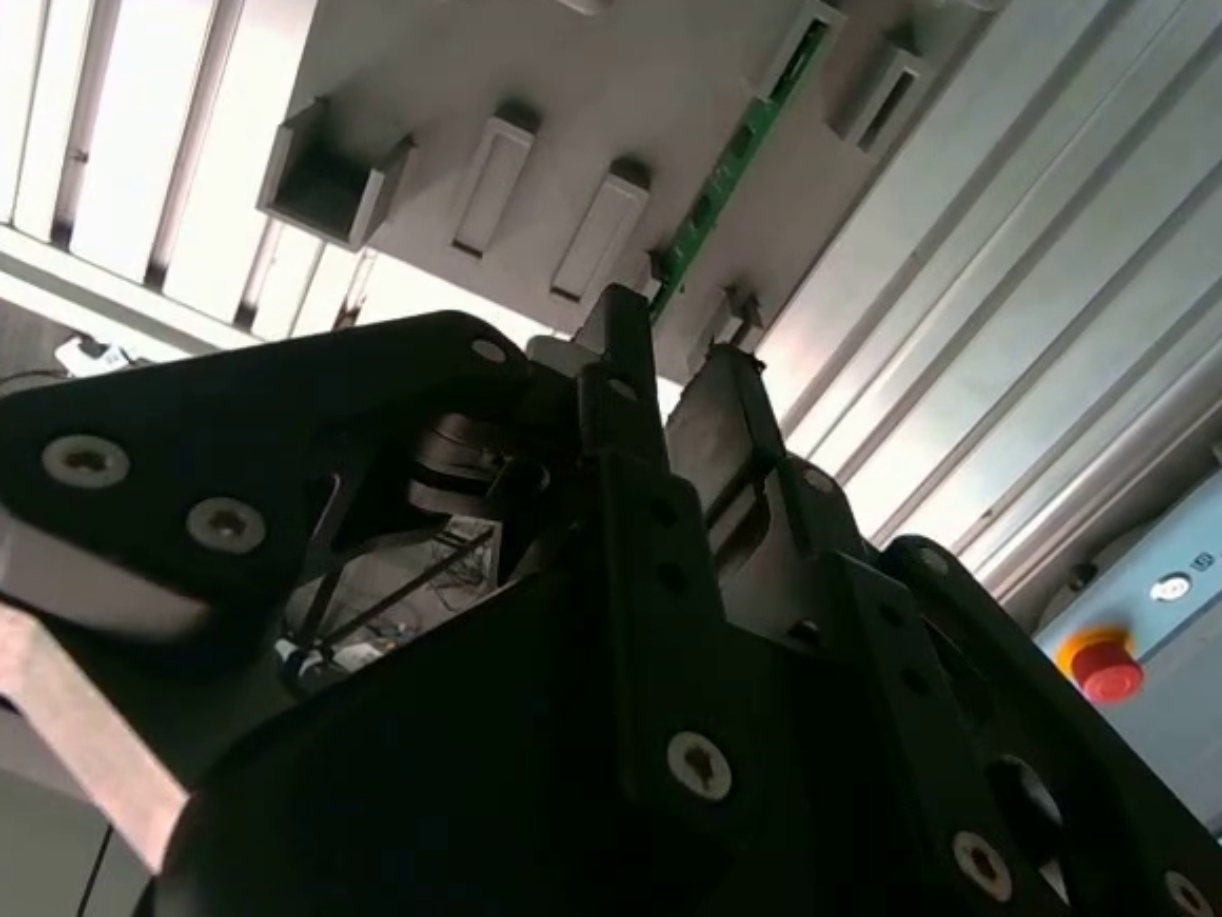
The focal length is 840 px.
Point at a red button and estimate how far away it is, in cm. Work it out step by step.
Position in the image: (1107, 673)
Endpoints: (1091, 645), (1124, 699)
Apparent span = √((1124 - 1091)² + (699 - 645)²) = 63 px
Real span ≈ 3.0 cm
Distance = focal length × real span / apparent span = 840 × 3.0 / 63 = 40.0 cm
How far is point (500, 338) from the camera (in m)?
0.119
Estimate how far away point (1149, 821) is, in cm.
8.7
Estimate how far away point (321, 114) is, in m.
0.305
